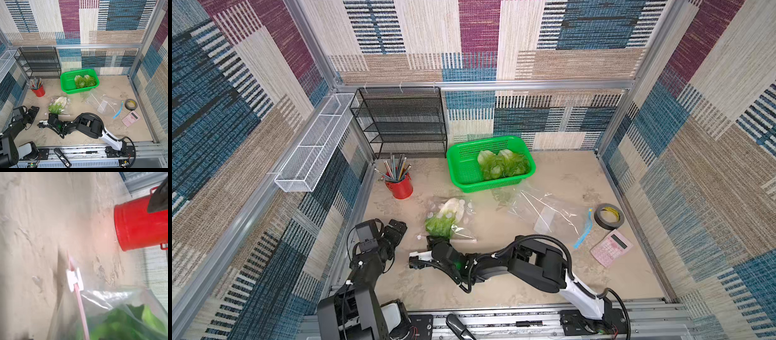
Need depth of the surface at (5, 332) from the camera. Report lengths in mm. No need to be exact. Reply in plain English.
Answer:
It's about 89 millimetres away.
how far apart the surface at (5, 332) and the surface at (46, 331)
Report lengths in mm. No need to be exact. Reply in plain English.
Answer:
Just about 36 millimetres.
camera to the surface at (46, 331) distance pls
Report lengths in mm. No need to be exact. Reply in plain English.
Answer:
Around 118 millimetres.
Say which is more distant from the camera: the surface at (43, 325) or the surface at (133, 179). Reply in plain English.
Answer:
The surface at (133, 179), I'd say.
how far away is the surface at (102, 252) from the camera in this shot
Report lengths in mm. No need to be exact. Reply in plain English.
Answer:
Maybe 248 millimetres.
